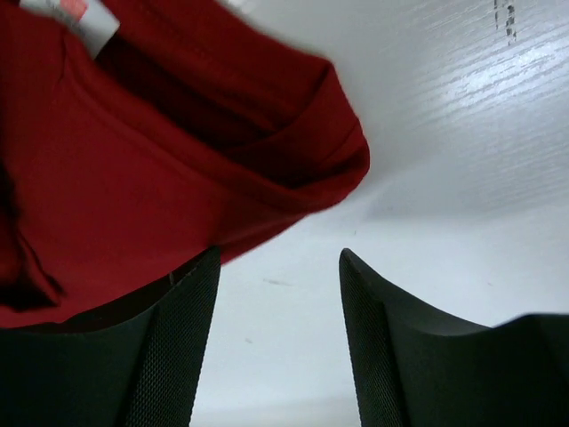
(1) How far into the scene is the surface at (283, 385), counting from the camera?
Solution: Depth: 11.2 in.
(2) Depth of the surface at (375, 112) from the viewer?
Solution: 5.2 in from the camera.
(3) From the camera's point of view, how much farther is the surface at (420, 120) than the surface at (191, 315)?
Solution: Around 1.0 in, I think.
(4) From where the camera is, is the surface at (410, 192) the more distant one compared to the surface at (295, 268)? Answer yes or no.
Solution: no
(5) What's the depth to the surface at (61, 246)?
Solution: I'd estimate 6.8 in.
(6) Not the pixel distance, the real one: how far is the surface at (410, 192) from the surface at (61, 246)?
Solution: Around 6.7 in.
